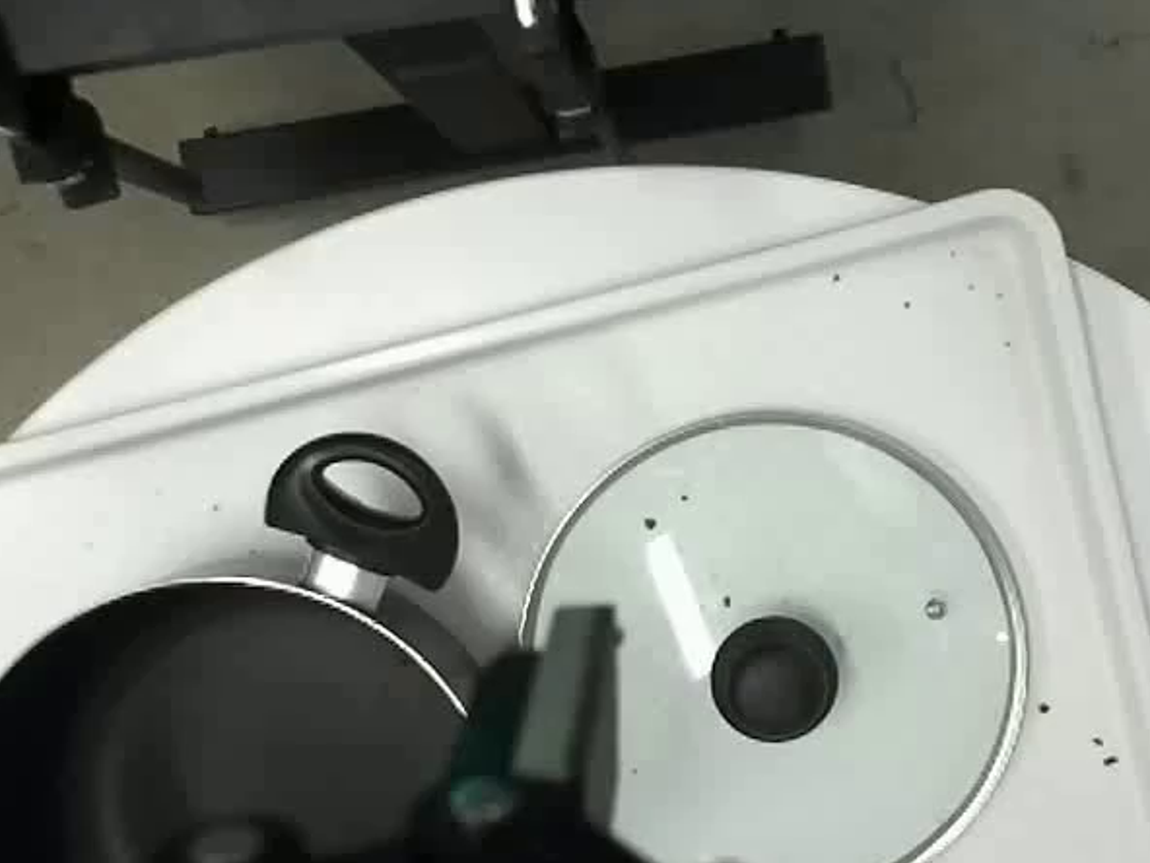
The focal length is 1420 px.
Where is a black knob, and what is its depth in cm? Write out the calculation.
Location: (777, 677)
Edge pixels: (711, 679), (838, 679)
Size in pixels = 838 - 711 = 127 px
Real size ≈ 5.9 cm
Depth = focal length × real size / size in pixels = 1420 × 5.9 / 127 = 66.0 cm
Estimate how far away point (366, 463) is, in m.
0.589
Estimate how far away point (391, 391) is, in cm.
68.6
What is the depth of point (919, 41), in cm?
136.7
